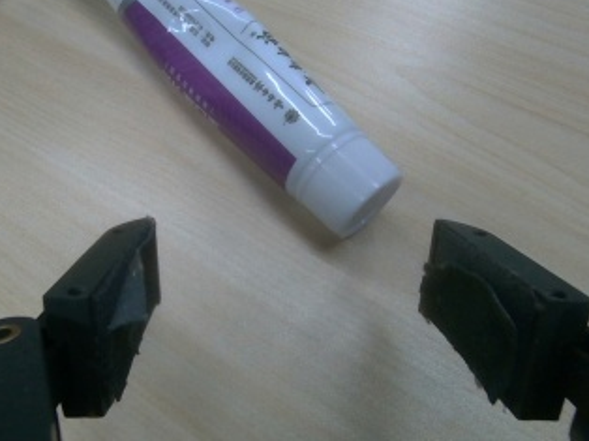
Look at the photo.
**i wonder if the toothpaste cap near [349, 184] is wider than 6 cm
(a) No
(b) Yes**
a

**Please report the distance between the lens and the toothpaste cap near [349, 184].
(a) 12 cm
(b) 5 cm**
a

